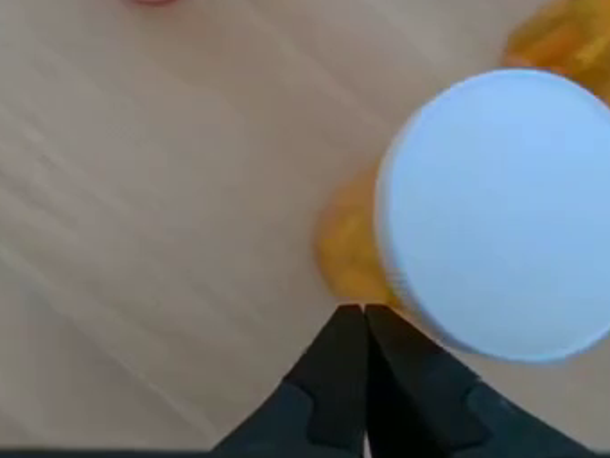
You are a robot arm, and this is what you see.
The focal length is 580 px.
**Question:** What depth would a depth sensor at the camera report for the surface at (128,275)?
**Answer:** 5.4 inches

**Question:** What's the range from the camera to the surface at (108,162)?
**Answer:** 5.5 inches

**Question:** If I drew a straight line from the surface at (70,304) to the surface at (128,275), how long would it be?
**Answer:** 0.6 inches

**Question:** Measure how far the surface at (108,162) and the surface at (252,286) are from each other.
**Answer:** 1.8 inches

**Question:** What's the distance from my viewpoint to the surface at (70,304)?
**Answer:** 5.3 inches

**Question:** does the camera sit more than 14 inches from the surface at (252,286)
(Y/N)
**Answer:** N

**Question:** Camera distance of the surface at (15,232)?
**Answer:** 5.3 inches

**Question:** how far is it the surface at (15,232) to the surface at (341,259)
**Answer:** 3.0 inches

